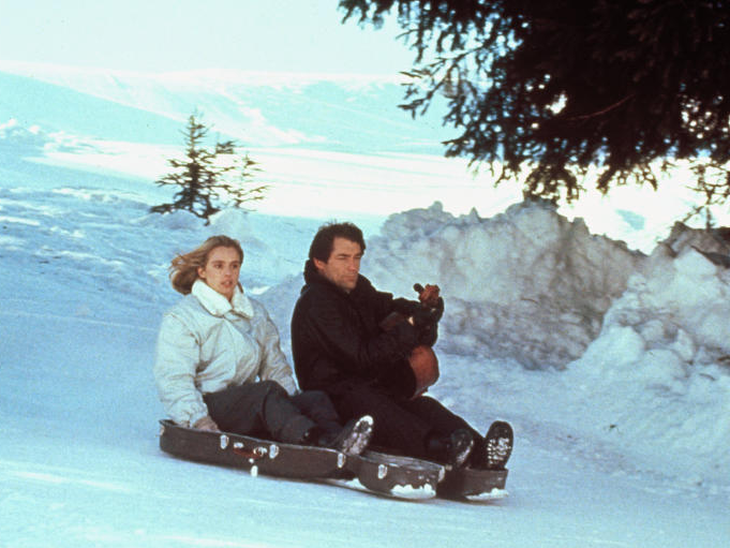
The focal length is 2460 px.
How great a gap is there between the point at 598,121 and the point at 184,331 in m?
8.92

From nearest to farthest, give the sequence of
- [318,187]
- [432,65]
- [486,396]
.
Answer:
[486,396] < [432,65] < [318,187]

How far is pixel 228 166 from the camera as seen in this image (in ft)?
124

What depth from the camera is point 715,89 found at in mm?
17556

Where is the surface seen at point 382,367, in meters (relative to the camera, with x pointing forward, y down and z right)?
(11.82, 0.45, 0.08)

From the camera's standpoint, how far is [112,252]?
95.5ft

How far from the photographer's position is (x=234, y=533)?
8.39 metres

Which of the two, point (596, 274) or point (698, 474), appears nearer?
point (698, 474)

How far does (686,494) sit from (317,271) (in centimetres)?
303

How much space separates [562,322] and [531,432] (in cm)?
414

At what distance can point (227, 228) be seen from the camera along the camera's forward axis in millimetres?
35211

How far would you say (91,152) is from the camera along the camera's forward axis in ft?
174

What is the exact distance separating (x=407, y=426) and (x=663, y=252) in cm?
887

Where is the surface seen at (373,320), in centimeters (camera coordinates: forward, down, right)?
(1224, 23, 4)

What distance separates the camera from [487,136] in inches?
864

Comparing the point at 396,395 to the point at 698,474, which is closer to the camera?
the point at 396,395

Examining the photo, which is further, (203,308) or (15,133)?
(15,133)

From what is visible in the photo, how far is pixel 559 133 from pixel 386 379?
9264 millimetres

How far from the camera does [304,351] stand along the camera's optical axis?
11.9 metres

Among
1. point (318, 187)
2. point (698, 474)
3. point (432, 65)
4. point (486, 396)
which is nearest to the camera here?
point (698, 474)

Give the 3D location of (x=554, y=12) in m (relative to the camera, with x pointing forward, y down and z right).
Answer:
(18.14, -1.93, 1.40)

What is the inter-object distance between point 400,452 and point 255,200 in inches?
1073

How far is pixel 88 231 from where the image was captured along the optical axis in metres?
31.9
